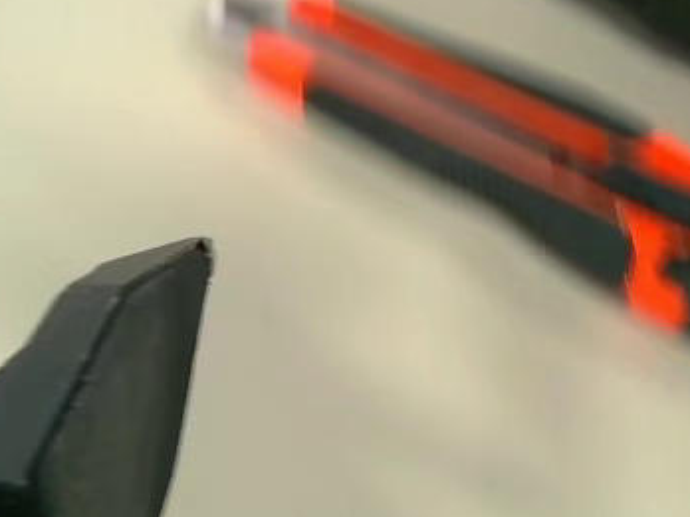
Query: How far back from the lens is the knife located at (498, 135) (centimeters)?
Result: 16.9 cm
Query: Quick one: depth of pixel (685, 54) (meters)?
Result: 0.187 m
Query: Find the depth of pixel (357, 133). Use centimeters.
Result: 18.1 cm
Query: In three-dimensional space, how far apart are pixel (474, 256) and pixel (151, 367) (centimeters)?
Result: 10.2 cm
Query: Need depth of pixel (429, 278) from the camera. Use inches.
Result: 6.7 in
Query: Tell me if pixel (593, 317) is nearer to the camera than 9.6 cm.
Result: no
